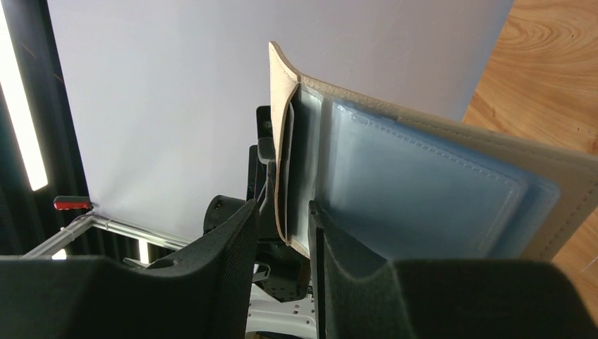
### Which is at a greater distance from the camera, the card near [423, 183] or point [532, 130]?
Point [532, 130].

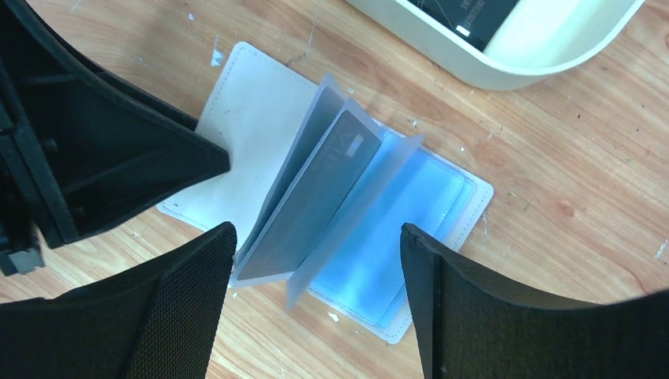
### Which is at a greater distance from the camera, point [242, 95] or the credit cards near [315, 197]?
Point [242, 95].

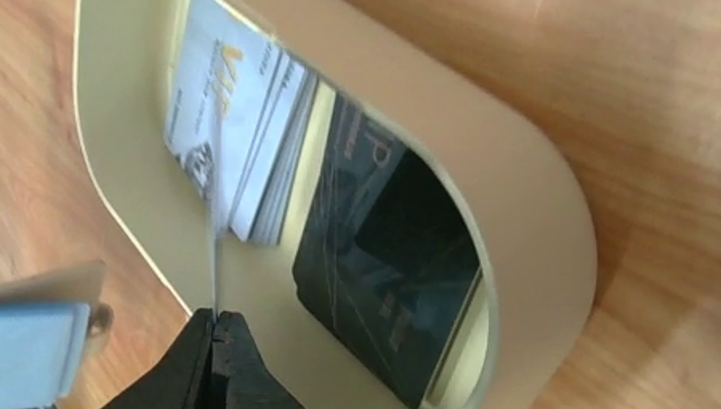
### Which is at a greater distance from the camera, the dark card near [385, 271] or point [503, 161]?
The dark card near [385, 271].

